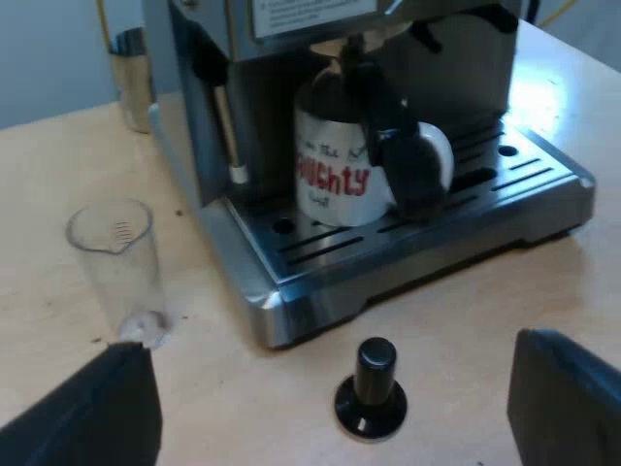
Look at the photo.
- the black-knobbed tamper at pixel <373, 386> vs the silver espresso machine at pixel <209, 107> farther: the silver espresso machine
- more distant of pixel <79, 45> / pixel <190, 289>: pixel <79, 45>
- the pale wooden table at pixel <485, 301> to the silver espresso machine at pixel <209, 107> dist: 26.3cm
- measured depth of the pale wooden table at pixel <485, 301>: 47.5cm
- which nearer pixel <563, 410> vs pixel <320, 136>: pixel <563, 410>
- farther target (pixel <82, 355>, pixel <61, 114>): pixel <61, 114>
